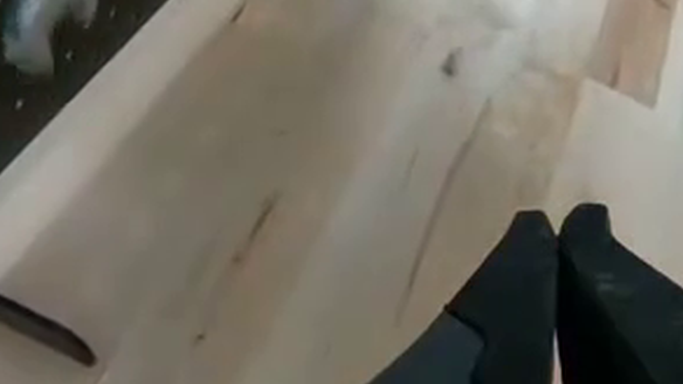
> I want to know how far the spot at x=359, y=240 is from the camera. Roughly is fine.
Relative to the camera, the spot at x=359, y=240 sits at a depth of 334 millimetres.
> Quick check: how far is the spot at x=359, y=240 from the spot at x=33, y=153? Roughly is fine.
A straight line from the spot at x=359, y=240 to the spot at x=33, y=153 would be 133 millimetres long.
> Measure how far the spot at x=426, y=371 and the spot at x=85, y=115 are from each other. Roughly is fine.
The distance from the spot at x=426, y=371 to the spot at x=85, y=115 is 303 millimetres.
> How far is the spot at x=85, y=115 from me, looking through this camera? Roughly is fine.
The distance from the camera to the spot at x=85, y=115 comes out to 341 millimetres.
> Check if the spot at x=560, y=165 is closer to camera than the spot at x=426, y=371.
No
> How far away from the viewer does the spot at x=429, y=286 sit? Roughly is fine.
The picture puts the spot at x=429, y=286 at a depth of 328 millimetres.
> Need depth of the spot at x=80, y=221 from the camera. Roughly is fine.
The distance between the lens and the spot at x=80, y=221 is 318 millimetres.
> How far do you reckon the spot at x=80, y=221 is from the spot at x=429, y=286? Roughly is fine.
A straight line from the spot at x=80, y=221 to the spot at x=429, y=286 would be 140 millimetres long.
